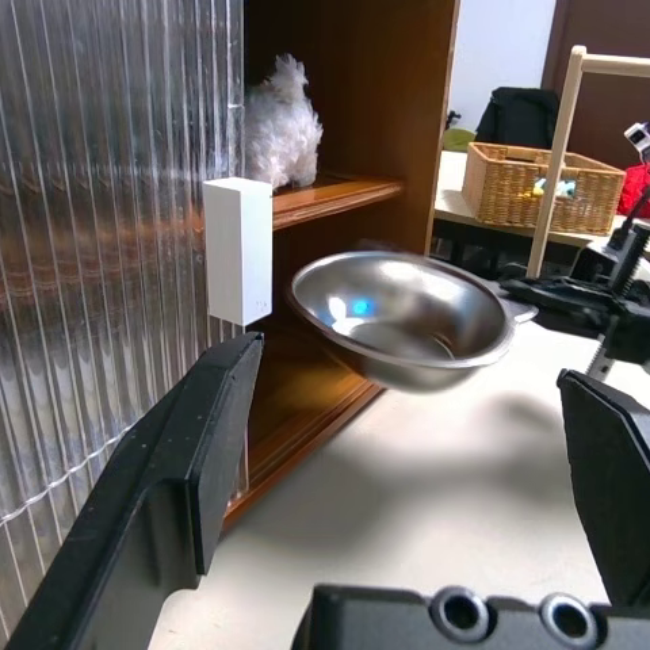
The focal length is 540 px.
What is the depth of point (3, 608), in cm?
18.9
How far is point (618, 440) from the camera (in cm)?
8.6
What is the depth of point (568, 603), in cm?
6.1
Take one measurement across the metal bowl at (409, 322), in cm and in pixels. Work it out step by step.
Actual size ≈ 13.0 cm
Endpoints: (293, 284), (502, 353)
Apparent size = √((502 − 293)² + (353 − 284)²) = 220 px
